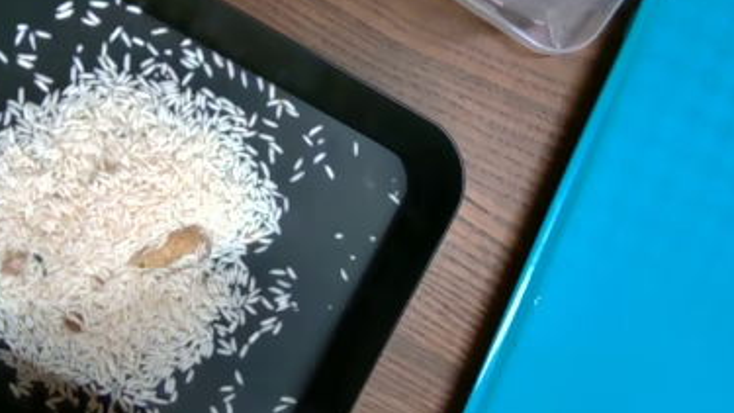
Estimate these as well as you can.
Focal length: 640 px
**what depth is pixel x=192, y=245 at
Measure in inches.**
9.8 inches

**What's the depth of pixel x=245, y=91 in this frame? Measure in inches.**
10.3 inches

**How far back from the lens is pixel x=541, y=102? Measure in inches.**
11.6 inches

